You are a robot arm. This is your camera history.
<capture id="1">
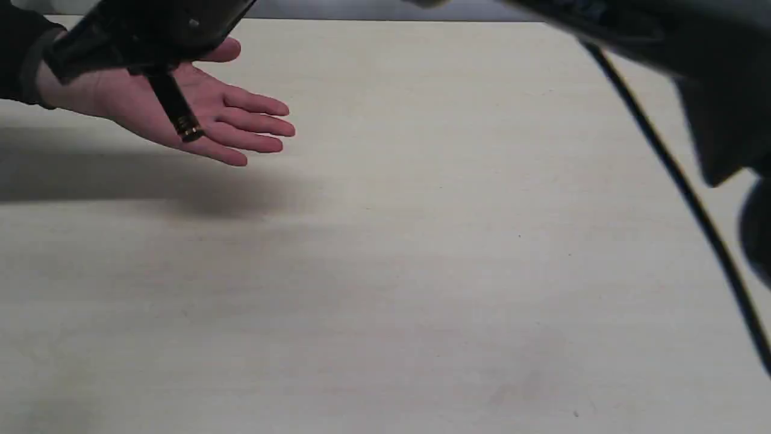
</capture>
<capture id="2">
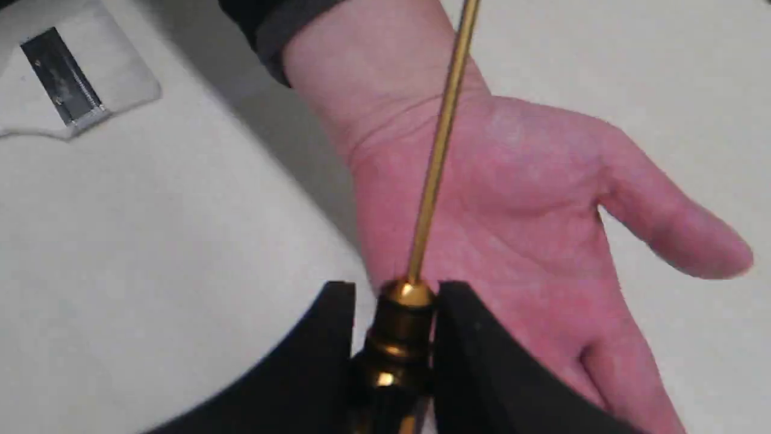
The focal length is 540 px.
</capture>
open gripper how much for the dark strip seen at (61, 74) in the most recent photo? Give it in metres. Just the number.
0.028

